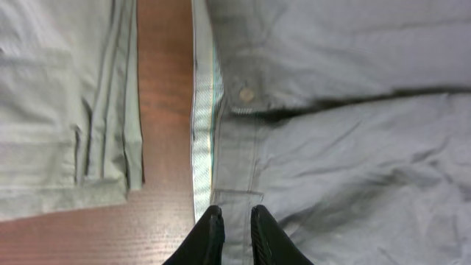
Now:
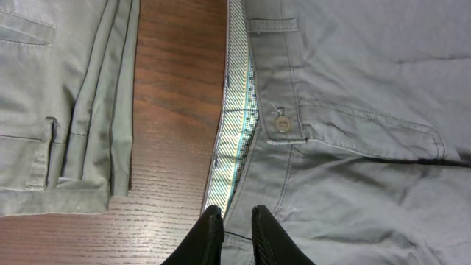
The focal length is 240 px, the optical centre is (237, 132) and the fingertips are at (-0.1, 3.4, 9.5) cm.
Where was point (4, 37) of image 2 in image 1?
[33, 66]
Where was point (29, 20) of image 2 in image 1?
[50, 50]
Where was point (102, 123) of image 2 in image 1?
[116, 127]
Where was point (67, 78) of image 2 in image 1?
[84, 93]
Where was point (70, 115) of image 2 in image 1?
[89, 124]
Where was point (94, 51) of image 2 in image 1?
[104, 68]
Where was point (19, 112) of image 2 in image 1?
[48, 125]
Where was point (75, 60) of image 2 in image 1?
[89, 78]
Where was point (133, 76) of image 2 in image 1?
[137, 86]
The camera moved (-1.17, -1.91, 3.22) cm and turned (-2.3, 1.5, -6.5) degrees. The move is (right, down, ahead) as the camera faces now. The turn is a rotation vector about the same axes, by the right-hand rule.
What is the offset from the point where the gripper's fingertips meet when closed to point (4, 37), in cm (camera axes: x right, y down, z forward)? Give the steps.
Match in image 1: (33, 66)
Lens distortion: small, but the shift is too small to rely on once the turn is undone
Depth by eye ≈ 16.5 cm
Right of the camera ≈ -16.2 cm
Down from the camera ≈ -6.6 cm
Offset = (right, down, depth) - fingertips = (-16.2, -6.6, 16.5) - (-0.1, 3.4, 9.5) = (-16.1, -10.0, 7.0) cm
Between the fingers? no
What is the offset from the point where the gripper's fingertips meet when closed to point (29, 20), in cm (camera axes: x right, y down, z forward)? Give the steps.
Match in image 1: (50, 50)
Lens distortion: small
Without the rotation = (50, 50) rotated by (2.3, -1.5, 6.5) degrees = (48, 15)
Disparity in x = 48 - 29 = 19 px
Pixels from centre = 48 - 237 = -189 px
Depth = (focal length × move right - pixels from centre × move ahead) / disparity = (240 × (-1.17) - (-189) × 3.22) / 19 = (-280.8 - (-608.58)) / 19 = 327.78 / 19 = 17.3 cm
Right of the camera ≈ -15.3 cm
Down from the camera ≈ -8.2 cm
Offset = (right, down, depth) - fingertips = (-15.3, -8.2, 17.3) - (-0.1, 3.4, 9.5) = (-15.2, -11.6, 7.8) cm
Between the fingers? no
